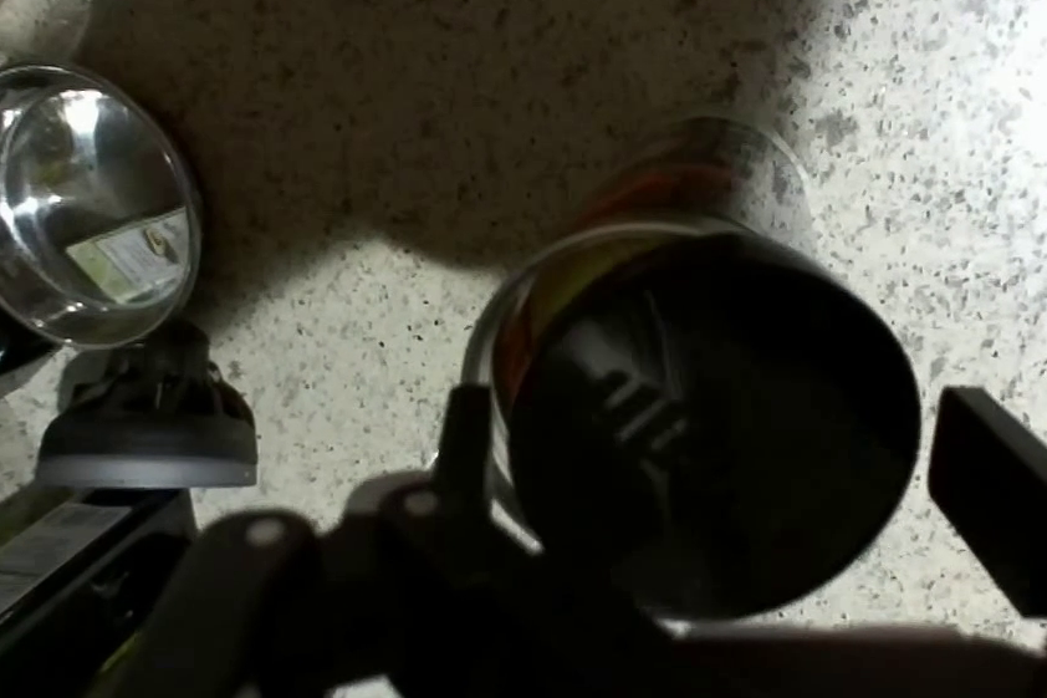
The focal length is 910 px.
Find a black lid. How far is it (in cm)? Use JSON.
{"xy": [716, 408], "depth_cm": 15.9}
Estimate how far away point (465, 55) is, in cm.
37.9
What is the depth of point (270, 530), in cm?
10.9
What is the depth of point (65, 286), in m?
0.45
